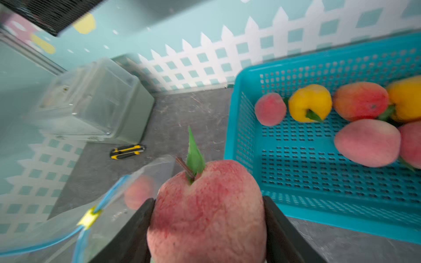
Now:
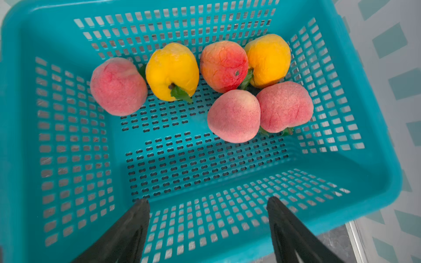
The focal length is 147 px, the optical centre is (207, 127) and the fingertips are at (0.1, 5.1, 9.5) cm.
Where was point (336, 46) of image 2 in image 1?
out of view
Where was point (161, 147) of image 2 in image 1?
[287, 153]
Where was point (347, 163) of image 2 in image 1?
out of view
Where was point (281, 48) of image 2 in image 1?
out of view
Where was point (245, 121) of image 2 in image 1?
[379, 144]
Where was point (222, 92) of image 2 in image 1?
[353, 120]
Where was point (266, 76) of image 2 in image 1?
[412, 111]
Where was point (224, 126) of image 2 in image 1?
[353, 145]
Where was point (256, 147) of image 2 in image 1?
[394, 181]
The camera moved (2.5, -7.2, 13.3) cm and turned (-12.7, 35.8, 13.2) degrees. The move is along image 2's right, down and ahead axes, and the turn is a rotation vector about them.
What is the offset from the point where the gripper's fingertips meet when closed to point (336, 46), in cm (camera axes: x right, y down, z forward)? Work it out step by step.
Match in image 1: out of view, so can't triangulate
Estimated depth ~ 18.3 cm
Right of the camera ~ 16.1 cm
Down from the camera ~ -9.4 cm
Offset = (right, down, depth) - fingertips = (16.1, -9.4, 18.3) - (0.1, 5.1, 9.5) = (16.0, -14.5, 8.8) cm
Would the fingertips close on that exact spot? no
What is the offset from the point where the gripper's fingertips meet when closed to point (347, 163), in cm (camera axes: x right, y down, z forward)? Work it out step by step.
Match in image 1: out of view, so can't triangulate
Estimated depth ~ 18.4 cm
Right of the camera ~ 17.5 cm
Down from the camera ~ 4.2 cm
Offset = (right, down, depth) - fingertips = (17.5, 4.2, 18.4) - (0.1, 5.1, 9.5) = (17.4, -0.9, 8.9) cm
Would the fingertips close on that exact spot? no
